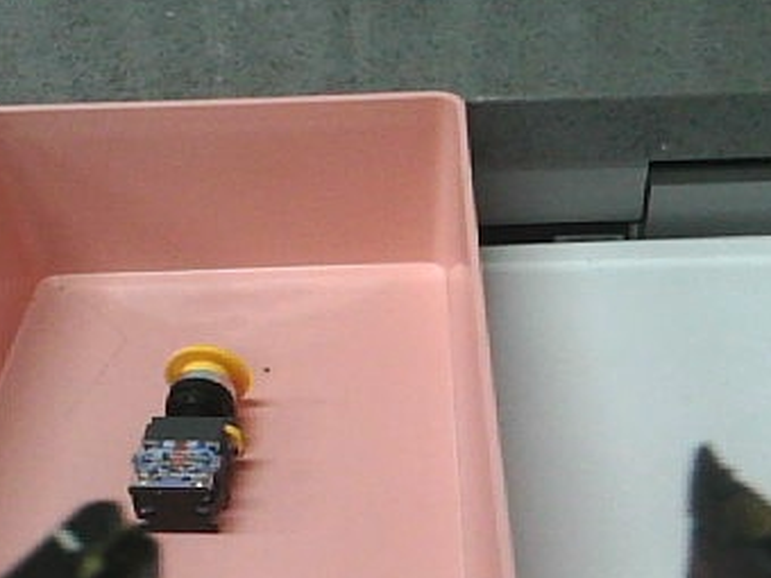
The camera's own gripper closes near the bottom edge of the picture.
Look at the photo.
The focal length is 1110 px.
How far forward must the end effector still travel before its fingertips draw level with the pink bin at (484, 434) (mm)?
232 mm
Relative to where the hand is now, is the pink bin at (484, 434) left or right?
Right
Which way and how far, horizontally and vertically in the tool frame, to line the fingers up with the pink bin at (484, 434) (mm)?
Right by 26 mm; down by 111 mm
